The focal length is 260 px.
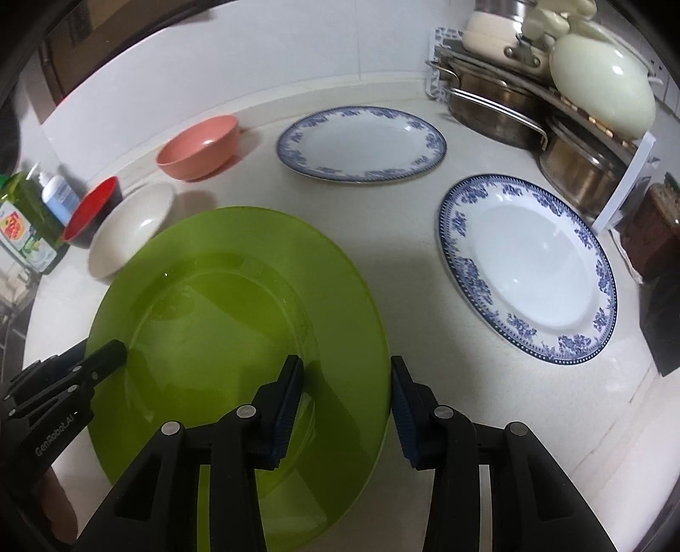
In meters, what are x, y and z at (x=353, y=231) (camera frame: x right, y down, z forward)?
(0.008, -0.052, 0.220)

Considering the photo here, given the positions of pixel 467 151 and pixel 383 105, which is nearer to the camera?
pixel 467 151

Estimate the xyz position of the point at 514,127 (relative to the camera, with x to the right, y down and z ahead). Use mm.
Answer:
(252, -242, 266)

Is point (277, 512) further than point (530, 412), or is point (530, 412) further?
point (530, 412)

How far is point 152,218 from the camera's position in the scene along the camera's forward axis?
0.233 metres

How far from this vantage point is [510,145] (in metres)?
0.298

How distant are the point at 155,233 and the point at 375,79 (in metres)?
0.419

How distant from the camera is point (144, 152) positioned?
300 mm

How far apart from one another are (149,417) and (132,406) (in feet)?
0.054

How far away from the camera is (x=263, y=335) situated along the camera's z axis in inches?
5.22

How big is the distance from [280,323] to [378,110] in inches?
14.31

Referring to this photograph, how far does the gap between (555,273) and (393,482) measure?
0.222 metres

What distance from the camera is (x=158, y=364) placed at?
130 millimetres

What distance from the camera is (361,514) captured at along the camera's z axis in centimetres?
11.4

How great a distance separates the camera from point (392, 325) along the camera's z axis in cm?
17.5

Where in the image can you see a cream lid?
(595, 89)

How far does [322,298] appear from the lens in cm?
12.3

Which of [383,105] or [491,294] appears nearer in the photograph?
[491,294]
